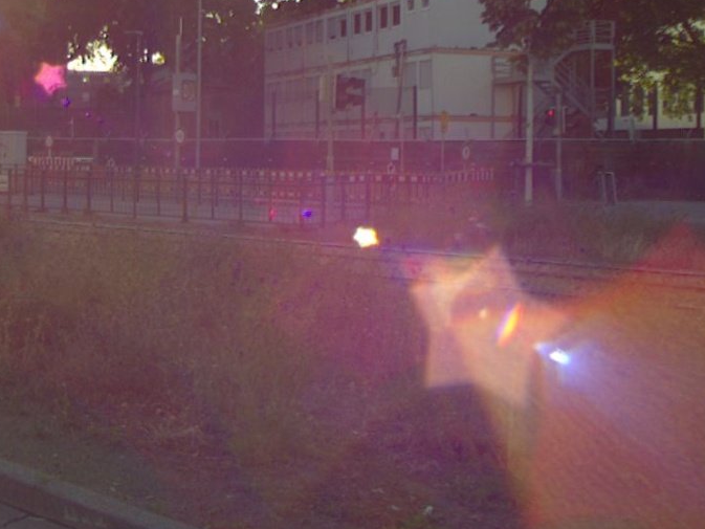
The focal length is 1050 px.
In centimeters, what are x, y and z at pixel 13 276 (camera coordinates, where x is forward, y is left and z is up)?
(724, 241, -11)

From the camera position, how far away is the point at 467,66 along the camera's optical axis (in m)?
46.0

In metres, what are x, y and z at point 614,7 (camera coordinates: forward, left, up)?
(53.66, -12.51, 12.24)

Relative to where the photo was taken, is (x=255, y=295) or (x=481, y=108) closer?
(x=255, y=295)

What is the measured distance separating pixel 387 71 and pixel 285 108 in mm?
10717

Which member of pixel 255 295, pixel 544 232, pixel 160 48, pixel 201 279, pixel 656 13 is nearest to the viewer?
pixel 201 279

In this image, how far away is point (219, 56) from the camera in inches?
2112

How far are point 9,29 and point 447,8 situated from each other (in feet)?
128

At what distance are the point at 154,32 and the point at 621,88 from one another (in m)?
31.0

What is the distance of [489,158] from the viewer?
3836 centimetres

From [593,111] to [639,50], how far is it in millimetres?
11524

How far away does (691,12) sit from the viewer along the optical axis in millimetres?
61108

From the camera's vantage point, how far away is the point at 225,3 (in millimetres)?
52377

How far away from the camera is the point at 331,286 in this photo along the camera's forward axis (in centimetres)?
940

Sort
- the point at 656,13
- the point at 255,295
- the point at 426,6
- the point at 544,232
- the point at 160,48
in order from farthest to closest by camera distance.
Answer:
the point at 656,13
the point at 160,48
the point at 426,6
the point at 544,232
the point at 255,295

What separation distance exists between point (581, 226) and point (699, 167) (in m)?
24.0

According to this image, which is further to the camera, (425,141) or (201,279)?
(425,141)

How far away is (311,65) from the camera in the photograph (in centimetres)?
5486

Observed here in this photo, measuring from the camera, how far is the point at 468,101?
46194 millimetres

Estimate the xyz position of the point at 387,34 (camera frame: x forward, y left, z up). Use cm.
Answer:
(4840, -158, 1019)

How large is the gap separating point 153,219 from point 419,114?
981 inches

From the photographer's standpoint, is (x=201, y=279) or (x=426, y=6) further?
(x=426, y=6)

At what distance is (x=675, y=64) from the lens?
62001 millimetres
